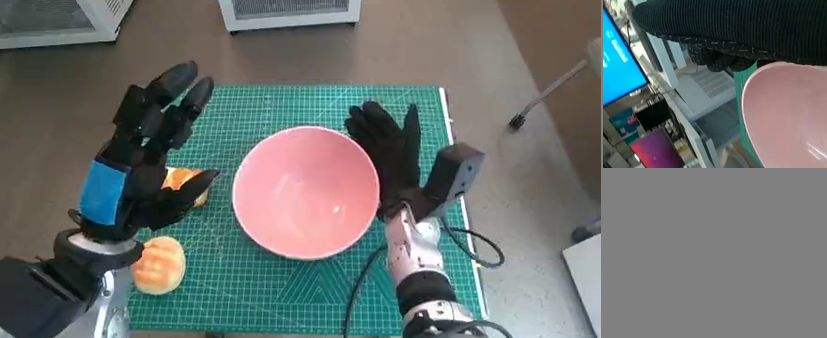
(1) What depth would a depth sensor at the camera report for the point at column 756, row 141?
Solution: 19.0 cm
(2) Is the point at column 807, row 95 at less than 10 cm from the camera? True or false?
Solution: false
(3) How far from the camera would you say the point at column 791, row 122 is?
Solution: 18.1 cm
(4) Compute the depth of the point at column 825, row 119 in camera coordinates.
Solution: 16.6 cm
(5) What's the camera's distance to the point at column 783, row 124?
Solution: 18.1 cm
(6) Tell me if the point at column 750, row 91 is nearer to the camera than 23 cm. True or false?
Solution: true
